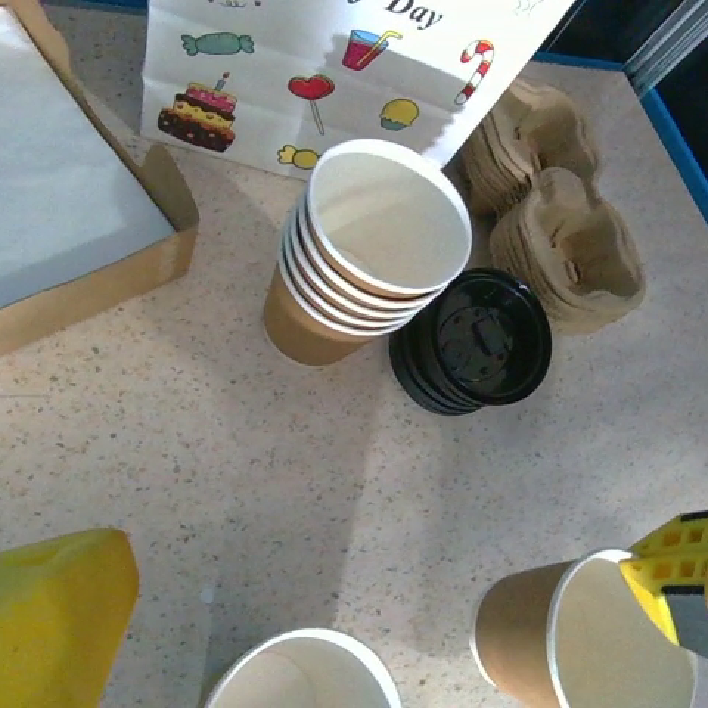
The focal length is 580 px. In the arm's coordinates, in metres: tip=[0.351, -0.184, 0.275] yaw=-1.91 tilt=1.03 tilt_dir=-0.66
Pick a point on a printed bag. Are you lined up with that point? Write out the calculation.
Printed bag: at (306, 68)
Spot straight below the gripper: (189, 618)
Gap right in the image ≈ -0.001 m
Gap up in the image ≈ 0.302 m
Image right, in the arm's axes = (cos(yaw), sin(yaw)) = (cos(-1.91), sin(-1.91)) = (-0.333, -0.943)
Image up, in the arm's axes = (-sin(yaw), cos(yaw)) = (0.943, -0.333)
Move = gap right × image right + gap up × image up = -0.001 × (-0.333, -0.943) + 0.302 × (0.943, -0.333) = (0.285, -0.100) m
Goal = tip + move = (0.351, -0.184) + (0.285, -0.100) = (0.636, -0.284) m
Distance to move = √(0.285² + (-0.100)²) = 0.302 m
Lined up (within 0.02 m)? 0.302 ≥ 0.02, so no
